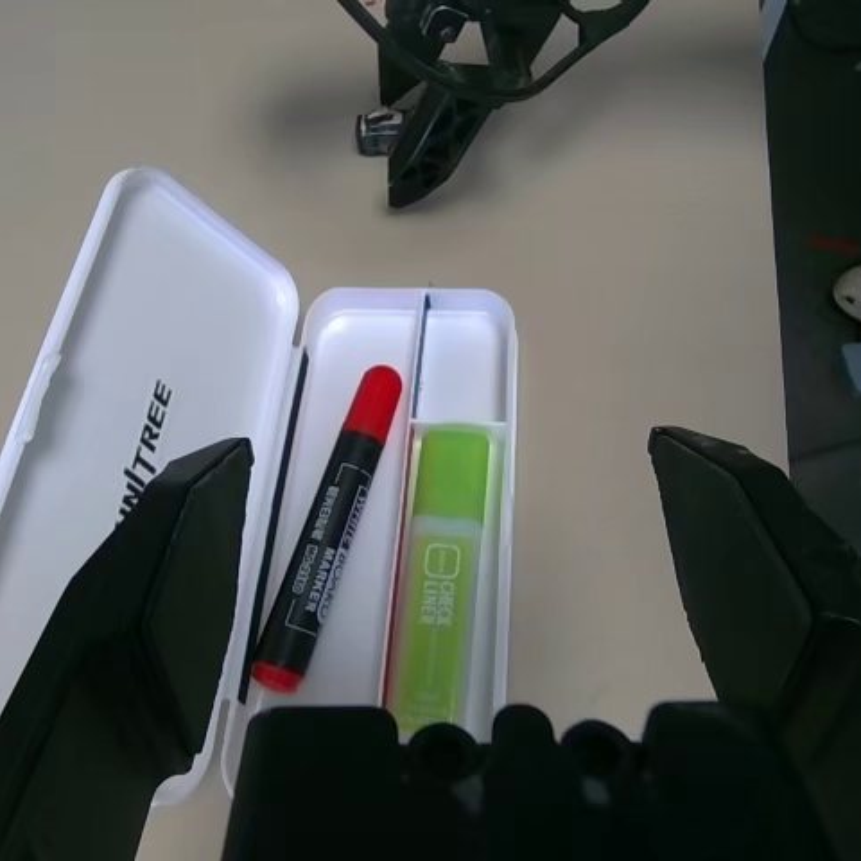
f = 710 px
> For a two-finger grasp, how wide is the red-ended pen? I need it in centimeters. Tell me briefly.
About 1.7 centimetres across.
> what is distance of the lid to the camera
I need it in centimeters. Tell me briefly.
Depth: 21.3 centimetres.
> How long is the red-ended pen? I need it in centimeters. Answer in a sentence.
I'd put the red-ended pen at 12.5 centimetres.
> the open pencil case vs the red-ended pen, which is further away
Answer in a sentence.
The open pencil case is farther.
